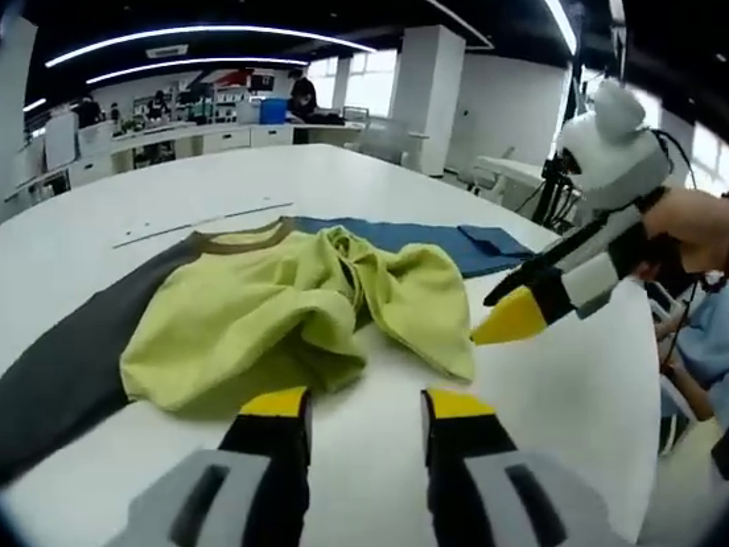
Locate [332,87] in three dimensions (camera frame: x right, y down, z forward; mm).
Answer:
(-758, -4363, 5475)

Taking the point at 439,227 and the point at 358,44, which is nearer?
the point at 439,227

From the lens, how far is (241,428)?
76 millimetres

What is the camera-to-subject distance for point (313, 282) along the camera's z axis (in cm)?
20.4

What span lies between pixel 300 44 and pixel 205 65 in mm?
2180

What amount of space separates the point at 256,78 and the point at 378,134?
3158 mm

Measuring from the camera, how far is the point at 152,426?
4.30 inches

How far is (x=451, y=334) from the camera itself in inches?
7.77

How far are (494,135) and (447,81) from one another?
4.124ft

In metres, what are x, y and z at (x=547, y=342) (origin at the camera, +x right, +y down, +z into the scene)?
(0.171, 0.065, 0.214)

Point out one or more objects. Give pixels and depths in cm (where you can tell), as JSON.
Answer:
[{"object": "brown collar", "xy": [239, 238], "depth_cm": 28.6}, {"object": "crumpled garment", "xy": [272, 313]}, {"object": "grey sleeve", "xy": [73, 360]}, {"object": "blue sleeve", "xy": [417, 241]}, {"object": "white table", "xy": [363, 176], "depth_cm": 63.1}]

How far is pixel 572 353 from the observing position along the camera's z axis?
20.3 cm

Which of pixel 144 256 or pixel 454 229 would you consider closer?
pixel 144 256

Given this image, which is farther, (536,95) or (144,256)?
(536,95)

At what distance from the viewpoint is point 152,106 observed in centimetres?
322.3

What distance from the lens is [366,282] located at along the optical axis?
0.694 feet

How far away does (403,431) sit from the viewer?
140 millimetres

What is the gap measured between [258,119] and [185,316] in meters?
2.638
